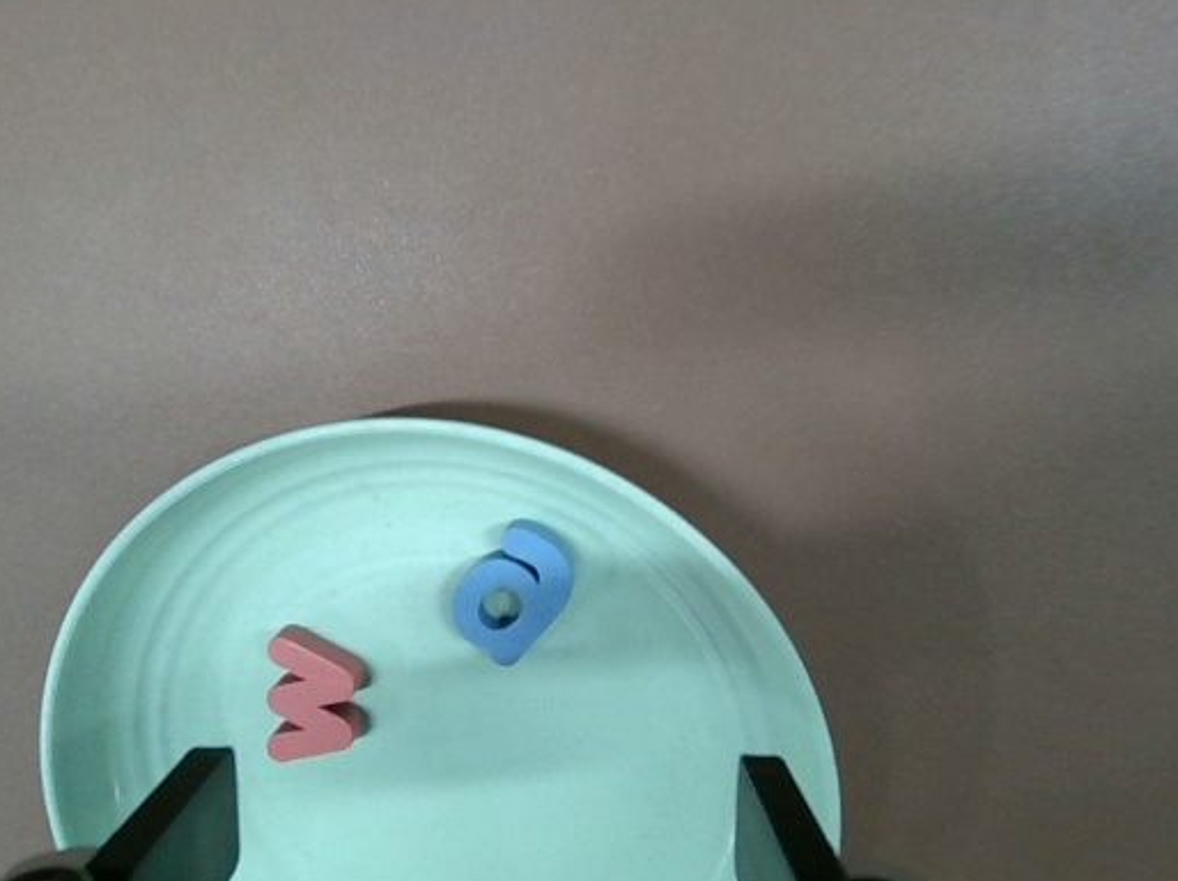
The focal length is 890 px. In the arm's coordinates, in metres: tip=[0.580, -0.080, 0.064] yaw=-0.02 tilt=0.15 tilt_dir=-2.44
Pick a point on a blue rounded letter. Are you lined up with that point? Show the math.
Blue rounded letter: at (513, 590)
Spot straight below the gripper: (534, 659)
Error right in the image: about -0.003 m
Error up in the image: about 0.021 m
Image right, in the arm's axes = (cos(yaw), sin(yaw)) = (cos(-0.02), sin(-0.02)) = (1.000, -0.020)
Image up, in the arm's axes = (-sin(yaw), cos(yaw)) = (0.020, 1.000)
Move = error right * image right + error up * image up = -0.003 * (1.000, -0.020) + 0.021 * (0.020, 1.000) = (-0.003, 0.021) m
Target = tip + move = (0.580, -0.080) + (-0.003, 0.021) = (0.577, -0.059) m
Distance to move = sqrt((-0.003)^2 + 0.021^2) = 0.021 m
Lined up (within 0.02 m)? 0.021 >= 0.02, so no
